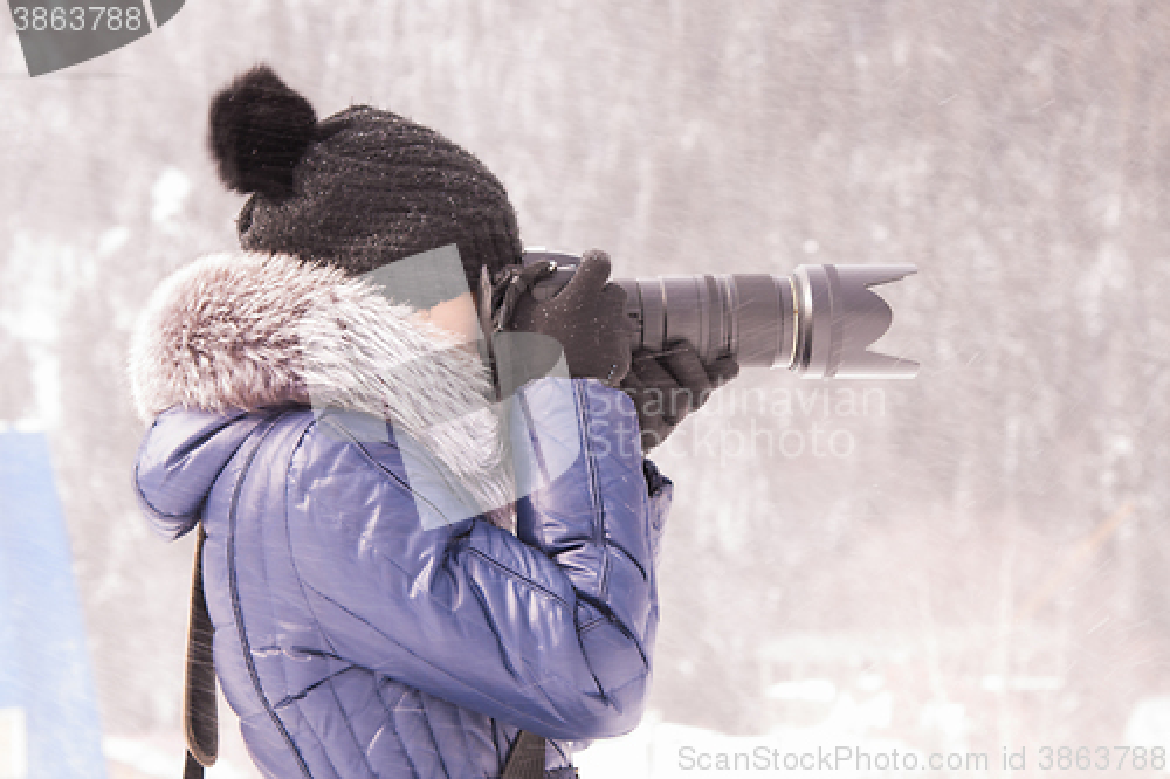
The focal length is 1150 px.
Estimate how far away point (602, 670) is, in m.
0.841
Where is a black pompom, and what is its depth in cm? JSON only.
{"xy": [260, 132], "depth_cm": 92.5}
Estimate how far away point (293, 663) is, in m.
0.851
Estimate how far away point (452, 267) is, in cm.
96.3
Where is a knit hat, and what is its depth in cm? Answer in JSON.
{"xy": [354, 185], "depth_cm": 94.1}
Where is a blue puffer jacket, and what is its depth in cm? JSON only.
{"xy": [410, 583], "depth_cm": 82.4}
